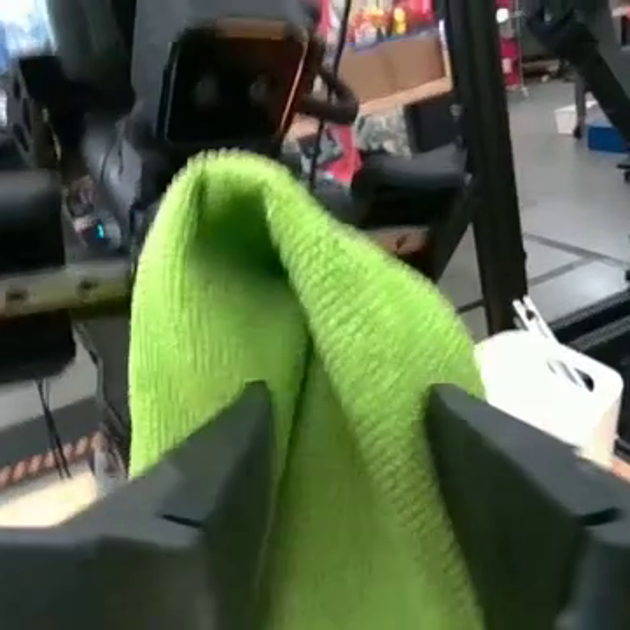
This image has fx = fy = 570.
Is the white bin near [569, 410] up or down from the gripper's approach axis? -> down
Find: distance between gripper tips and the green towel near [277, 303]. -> approx. 2.7 cm
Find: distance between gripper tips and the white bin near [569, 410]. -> approx. 44.8 cm
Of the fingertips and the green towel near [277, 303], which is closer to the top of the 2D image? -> the green towel near [277, 303]
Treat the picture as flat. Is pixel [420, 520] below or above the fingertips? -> below
